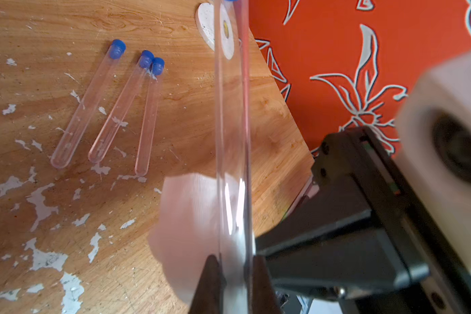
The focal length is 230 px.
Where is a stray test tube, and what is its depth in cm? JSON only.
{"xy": [158, 63], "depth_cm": 31.3}
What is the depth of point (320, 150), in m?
0.145
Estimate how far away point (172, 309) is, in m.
0.229
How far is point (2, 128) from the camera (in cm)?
18.4
